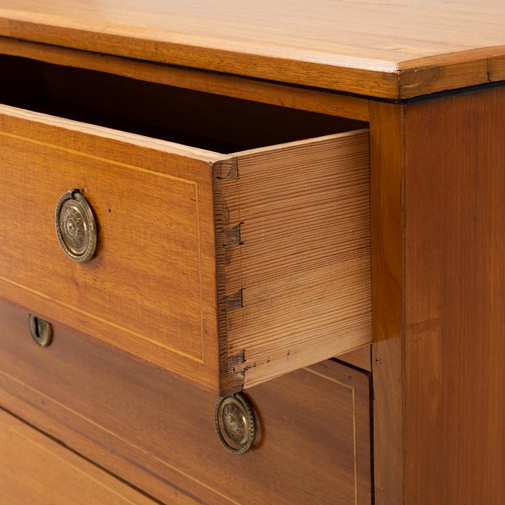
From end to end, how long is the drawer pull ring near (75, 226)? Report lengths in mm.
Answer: It comes to about 54 millimetres.
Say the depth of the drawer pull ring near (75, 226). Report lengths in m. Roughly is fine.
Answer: It's about 1.11 metres away.
